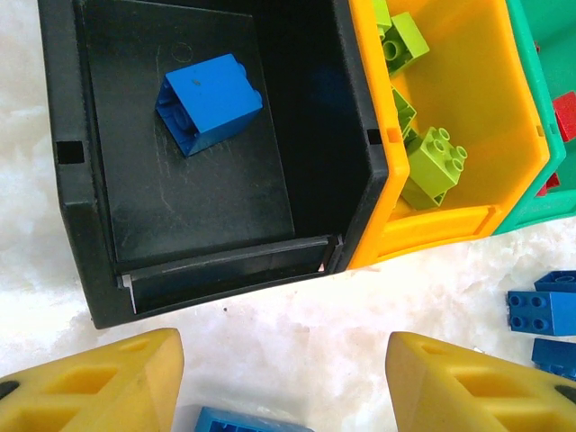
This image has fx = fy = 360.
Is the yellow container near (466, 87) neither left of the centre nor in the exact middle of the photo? Yes.
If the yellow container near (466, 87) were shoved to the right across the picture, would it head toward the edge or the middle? The edge.
